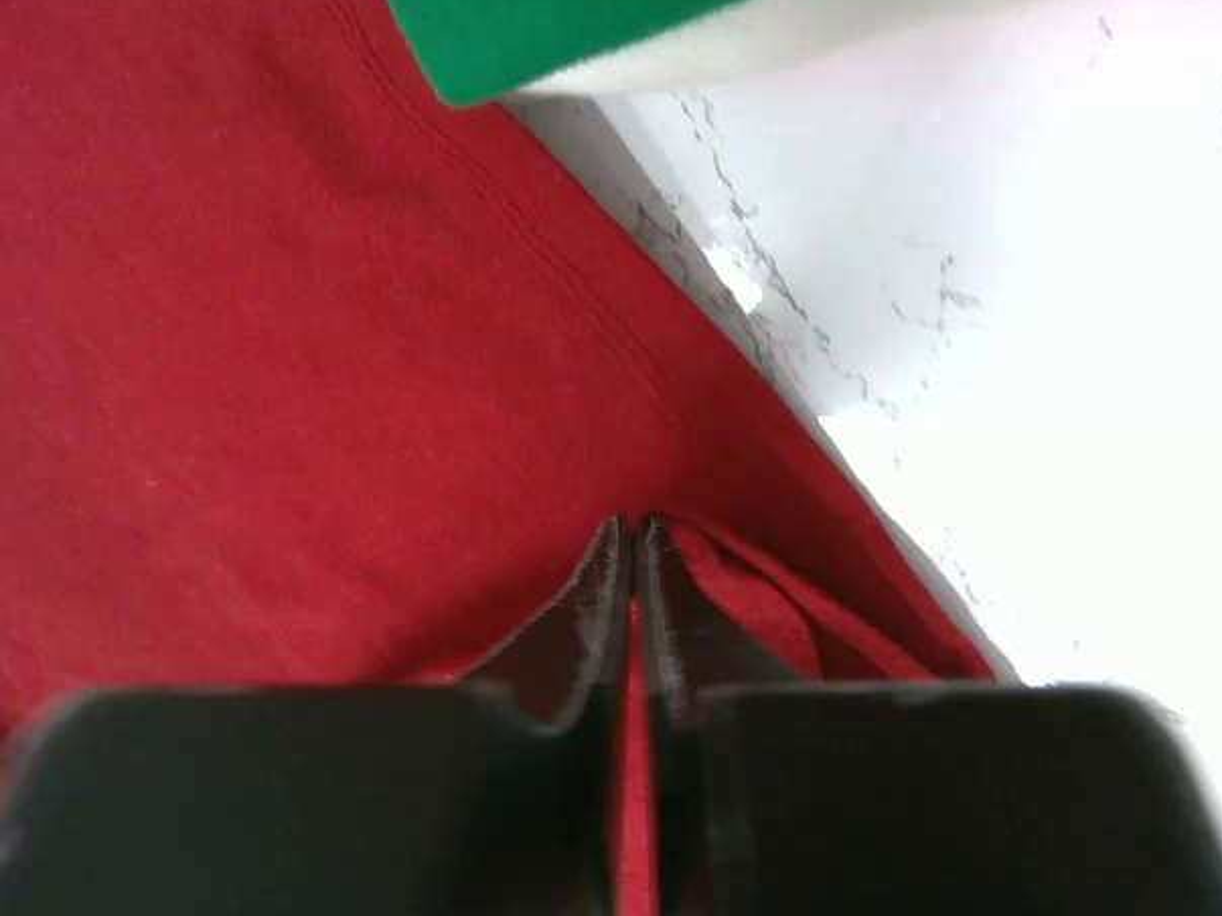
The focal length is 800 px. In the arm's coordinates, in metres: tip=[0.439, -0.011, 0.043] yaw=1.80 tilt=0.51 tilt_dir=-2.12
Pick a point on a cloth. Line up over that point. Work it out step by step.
Cloth: at (489, 25)
Spot straight below the gripper: (681, 472)
Offset right in the picture: about -0.014 m
Offset up in the picture: about 0.086 m
Picture right, in the arm's axes = (cos(yaw), sin(yaw)) = (cos(1.80), sin(1.80)) = (-0.227, 0.974)
Picture up, in the arm's axes = (-sin(yaw), cos(yaw)) = (-0.974, -0.227)
Move = offset right * picture right + offset up * picture up = -0.014 * (-0.227, 0.974) + 0.086 * (-0.974, -0.227) = (-0.081, -0.033) m
Target = tip + move = (0.439, -0.011) + (-0.081, -0.033) = (0.358, -0.044) m
Distance to move = sqrt((-0.081)^2 + (-0.033)^2) = 0.087 m
Lined up already (within 0.02 m)? 0.087 >= 0.02, so no
